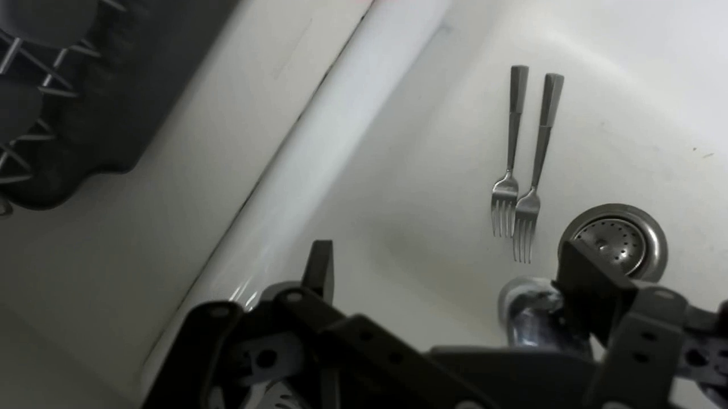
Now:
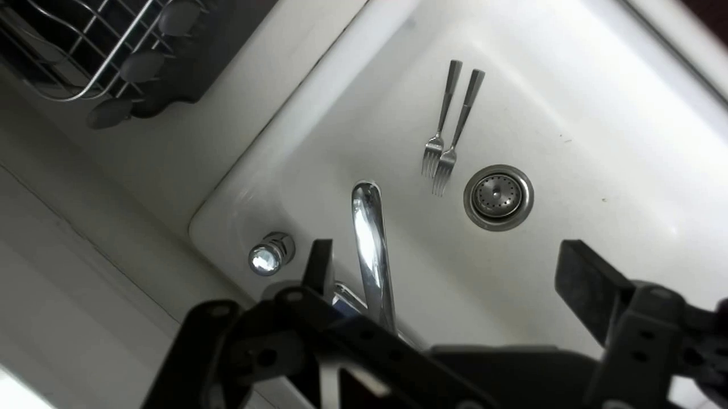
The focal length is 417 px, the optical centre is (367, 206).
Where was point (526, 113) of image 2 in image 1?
[635, 124]
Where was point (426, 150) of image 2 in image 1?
[494, 197]
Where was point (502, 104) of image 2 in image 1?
[597, 116]
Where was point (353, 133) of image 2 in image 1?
[385, 188]
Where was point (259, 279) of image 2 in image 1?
out of view
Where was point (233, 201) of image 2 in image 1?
hidden
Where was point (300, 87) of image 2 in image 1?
[302, 121]
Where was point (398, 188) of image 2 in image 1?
[461, 258]
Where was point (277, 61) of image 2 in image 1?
[259, 86]
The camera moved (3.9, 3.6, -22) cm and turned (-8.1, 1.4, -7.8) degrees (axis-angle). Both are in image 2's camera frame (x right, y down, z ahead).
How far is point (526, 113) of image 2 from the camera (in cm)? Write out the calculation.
In image 1: (635, 124)
Lens distortion: small
Corrected for the turn = (635, 124) rotated by (8.1, -1.4, 7.8) degrees = (642, 100)
Parallax in x = 642 − 526 = 116 px
Pixels from centre = 642 − 367 = 275 px
Depth = (focal length × move right − pixels from centre × move ahead) / parallax = (417 × 3.9 − 275 × (-22)) / 116 = (1626.3 − (-6050)) / 116 = 7676.3 / 116 = 66.2 cm
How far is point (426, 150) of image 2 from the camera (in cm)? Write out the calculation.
In image 1: (494, 197)
Lens distortion: small
Corrected for the turn = (494, 197) rotated by (8.1, -1.4, 7.8) degrees = (488, 155)
Parallax in x = 488 − 426 = 62 px
Pixels from centre = 488 − 367 = 121 px
Depth = (focal length × move right − pixels from centre × move ahead) / parallax = (417 × 3.9 − 121 × (-22)) / 62 = (1626.3 − (-2662)) / 62 = 4288.3 / 62 = 69.2 cm
